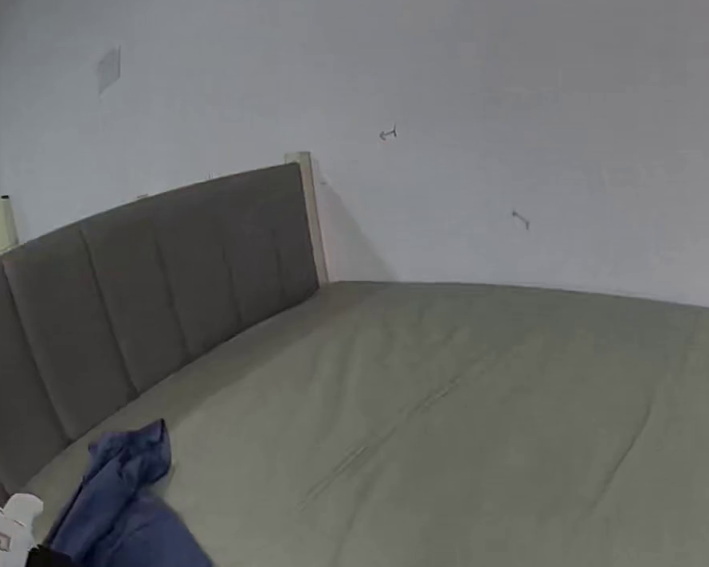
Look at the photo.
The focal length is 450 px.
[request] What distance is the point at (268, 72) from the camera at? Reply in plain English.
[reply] Judging by eye, the point at (268, 72) is 1307 millimeters from the camera.
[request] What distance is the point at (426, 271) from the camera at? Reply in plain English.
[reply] Judging by eye, the point at (426, 271) is 1188 millimeters from the camera.
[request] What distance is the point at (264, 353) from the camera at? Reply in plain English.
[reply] Judging by eye, the point at (264, 353) is 904 millimeters from the camera.
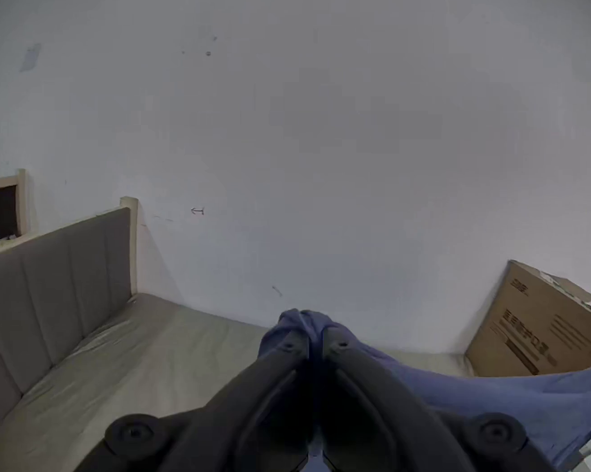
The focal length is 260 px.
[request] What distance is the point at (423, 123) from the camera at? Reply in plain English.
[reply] Judging by eye, the point at (423, 123) is 714 millimeters from the camera.
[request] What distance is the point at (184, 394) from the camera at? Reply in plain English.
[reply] Judging by eye, the point at (184, 394) is 558 millimeters from the camera.
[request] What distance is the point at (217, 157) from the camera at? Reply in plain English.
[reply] Judging by eye, the point at (217, 157) is 794 millimeters from the camera.
